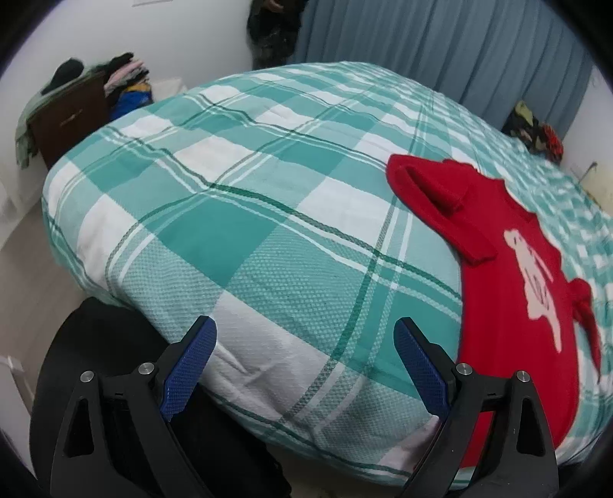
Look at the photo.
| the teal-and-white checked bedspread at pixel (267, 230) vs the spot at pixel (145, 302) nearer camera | spot at pixel (145, 302) |
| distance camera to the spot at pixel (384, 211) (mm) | 224 |
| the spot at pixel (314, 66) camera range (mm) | 667 |
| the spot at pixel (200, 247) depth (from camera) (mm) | 154 |
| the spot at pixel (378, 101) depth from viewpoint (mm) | 498 |
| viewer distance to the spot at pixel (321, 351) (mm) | 131 |
